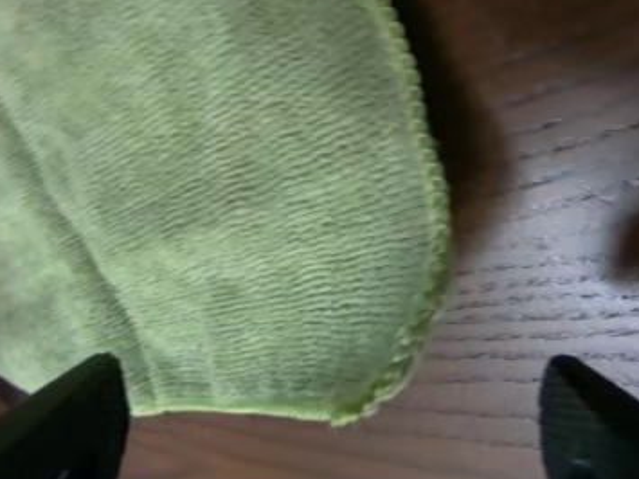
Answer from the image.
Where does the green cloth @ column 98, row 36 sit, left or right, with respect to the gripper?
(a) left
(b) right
a

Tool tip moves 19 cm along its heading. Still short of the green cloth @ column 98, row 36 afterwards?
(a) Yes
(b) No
b

